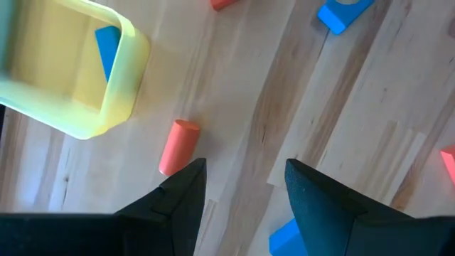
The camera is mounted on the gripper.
In the gripper's frame, the blue bar block at (106, 34) sits relative to its pointing line, up or down, at 0.069 m up.
To be in line with the blue bar block at (106, 34), the fingertips should slide 0.145 m left.
Measured against the claw, the yellow tray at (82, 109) lies left.
Measured from the camera, the blue bar block at (106, 34) is 0.251 m away.
